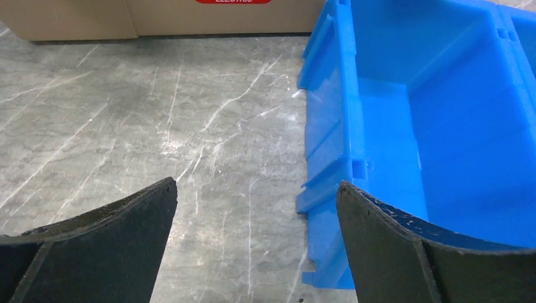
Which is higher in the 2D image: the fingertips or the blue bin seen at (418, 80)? the blue bin seen at (418, 80)
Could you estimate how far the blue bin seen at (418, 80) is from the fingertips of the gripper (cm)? 26.3
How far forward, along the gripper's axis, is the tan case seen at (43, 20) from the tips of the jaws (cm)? 15.5
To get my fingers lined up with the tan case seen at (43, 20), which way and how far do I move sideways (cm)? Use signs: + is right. -19.0
